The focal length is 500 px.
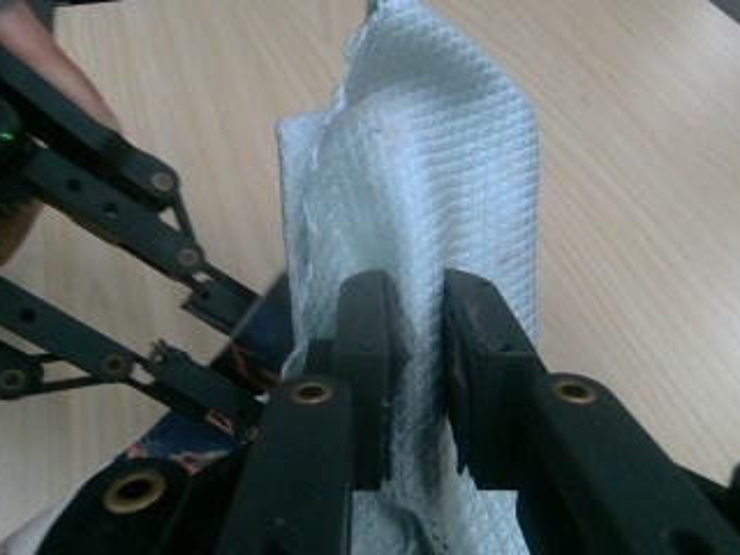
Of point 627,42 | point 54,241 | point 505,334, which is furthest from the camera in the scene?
point 627,42

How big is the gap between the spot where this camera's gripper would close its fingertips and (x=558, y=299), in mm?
173

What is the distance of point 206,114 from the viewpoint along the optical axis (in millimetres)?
306

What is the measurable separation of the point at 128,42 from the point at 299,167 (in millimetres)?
305

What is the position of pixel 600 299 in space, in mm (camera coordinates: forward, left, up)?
(263, -120, -12)

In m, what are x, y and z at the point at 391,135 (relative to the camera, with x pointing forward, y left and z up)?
(0.096, -0.004, 0.027)

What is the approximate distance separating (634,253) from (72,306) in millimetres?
292

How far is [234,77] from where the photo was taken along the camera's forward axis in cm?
32.7

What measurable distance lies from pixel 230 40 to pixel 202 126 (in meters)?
0.086

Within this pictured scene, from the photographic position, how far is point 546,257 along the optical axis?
274 mm

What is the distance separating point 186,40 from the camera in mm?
341

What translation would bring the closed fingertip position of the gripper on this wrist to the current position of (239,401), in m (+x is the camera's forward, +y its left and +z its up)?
(0.029, 0.045, -0.028)

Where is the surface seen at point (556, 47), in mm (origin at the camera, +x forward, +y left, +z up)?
(383, -142, 176)

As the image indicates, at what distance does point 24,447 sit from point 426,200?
0.645 feet

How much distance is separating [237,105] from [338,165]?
0.244m

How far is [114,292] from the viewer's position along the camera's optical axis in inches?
9.34

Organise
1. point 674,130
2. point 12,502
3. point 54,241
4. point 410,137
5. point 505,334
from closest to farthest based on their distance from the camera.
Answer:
point 505,334 → point 410,137 → point 12,502 → point 54,241 → point 674,130

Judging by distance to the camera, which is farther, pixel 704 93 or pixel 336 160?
pixel 704 93

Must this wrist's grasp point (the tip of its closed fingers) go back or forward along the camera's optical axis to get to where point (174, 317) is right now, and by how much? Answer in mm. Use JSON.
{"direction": "forward", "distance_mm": 121}

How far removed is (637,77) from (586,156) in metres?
0.107

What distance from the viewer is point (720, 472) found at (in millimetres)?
220

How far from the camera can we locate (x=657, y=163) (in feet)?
1.067

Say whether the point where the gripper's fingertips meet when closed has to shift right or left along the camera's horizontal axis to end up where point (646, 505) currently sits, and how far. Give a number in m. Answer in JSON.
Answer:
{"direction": "right", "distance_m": 0.019}

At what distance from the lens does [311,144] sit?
0.106 metres

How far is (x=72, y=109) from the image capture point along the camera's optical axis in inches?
5.06

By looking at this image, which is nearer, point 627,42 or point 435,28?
point 435,28

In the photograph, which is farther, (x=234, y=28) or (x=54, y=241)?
(x=234, y=28)
